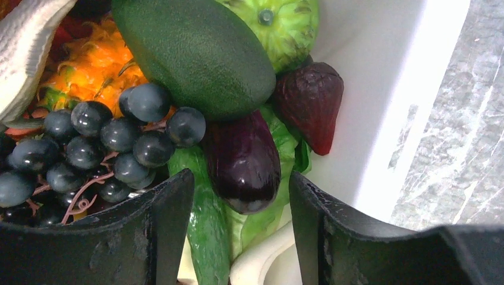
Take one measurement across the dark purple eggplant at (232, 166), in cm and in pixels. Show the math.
Real span: about 4.0 cm
Edges: (208, 173), (278, 155)
Span in pixels = sqrt((278 - 208)^2 + (173 - 155)^2) = 72 px
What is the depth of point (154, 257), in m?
0.09
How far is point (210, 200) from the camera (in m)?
0.17
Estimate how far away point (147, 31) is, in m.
0.12
